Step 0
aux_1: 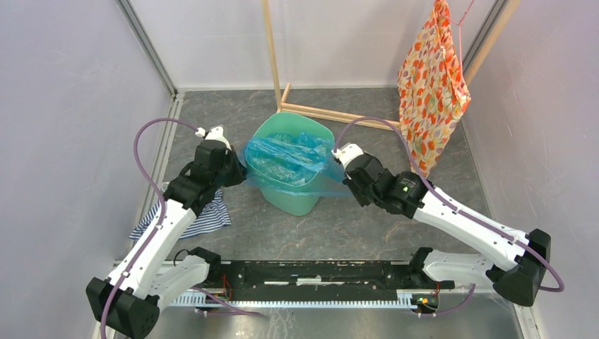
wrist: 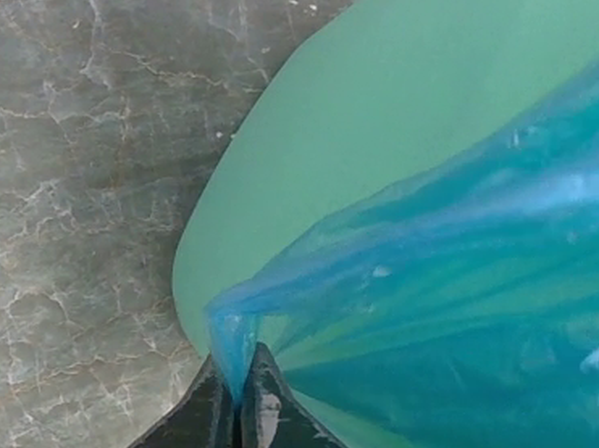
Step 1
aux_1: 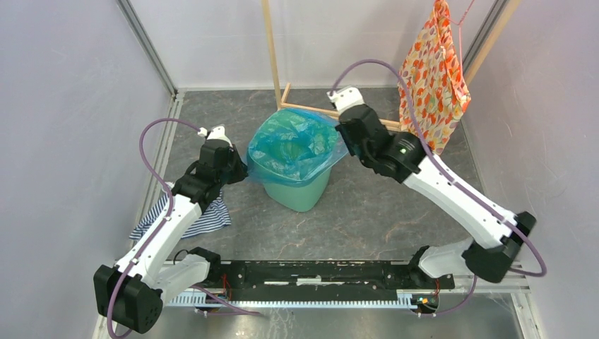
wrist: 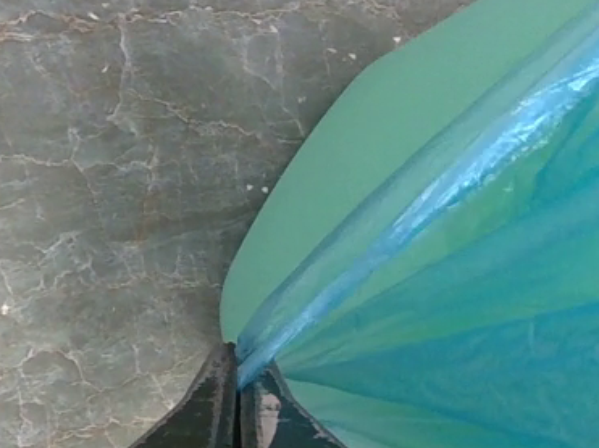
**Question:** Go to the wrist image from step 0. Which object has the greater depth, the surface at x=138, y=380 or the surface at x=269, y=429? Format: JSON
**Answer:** {"value": "surface at x=138, y=380"}

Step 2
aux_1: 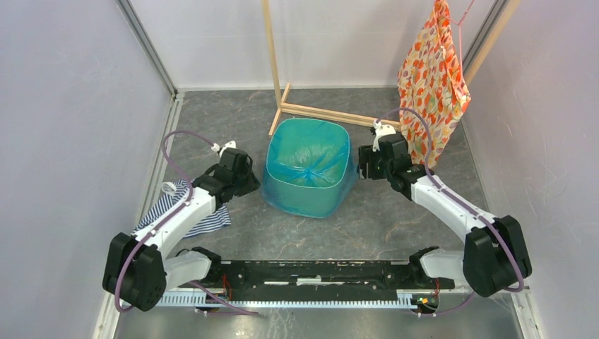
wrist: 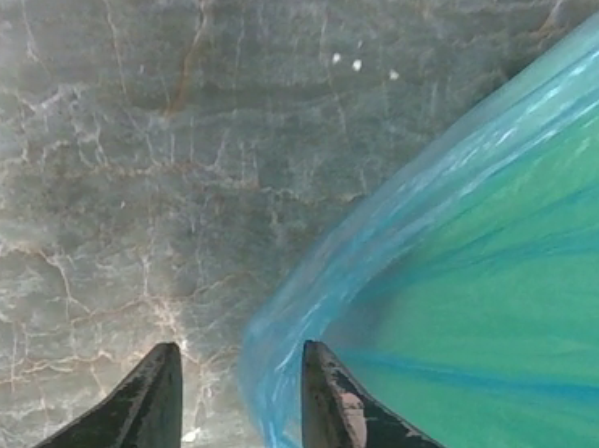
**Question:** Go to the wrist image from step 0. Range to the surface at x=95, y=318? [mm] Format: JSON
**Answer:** {"value_mm": 303}

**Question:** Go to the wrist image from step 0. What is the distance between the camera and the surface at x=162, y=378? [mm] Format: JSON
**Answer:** {"value_mm": 314}

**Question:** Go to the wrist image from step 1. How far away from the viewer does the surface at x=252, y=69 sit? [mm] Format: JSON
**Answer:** {"value_mm": 315}

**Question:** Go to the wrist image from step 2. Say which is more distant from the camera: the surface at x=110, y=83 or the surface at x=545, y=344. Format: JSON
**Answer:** {"value": "surface at x=545, y=344"}

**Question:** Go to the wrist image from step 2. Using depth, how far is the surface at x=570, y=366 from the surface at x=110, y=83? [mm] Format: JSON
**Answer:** {"value_mm": 185}

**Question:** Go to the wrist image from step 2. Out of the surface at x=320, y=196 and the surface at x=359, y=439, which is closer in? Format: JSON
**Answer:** {"value": "surface at x=359, y=439"}

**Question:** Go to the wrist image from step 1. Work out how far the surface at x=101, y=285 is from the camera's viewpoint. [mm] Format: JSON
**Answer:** {"value_mm": 283}

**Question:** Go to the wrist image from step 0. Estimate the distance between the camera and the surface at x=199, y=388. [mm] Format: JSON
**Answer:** {"value_mm": 114}

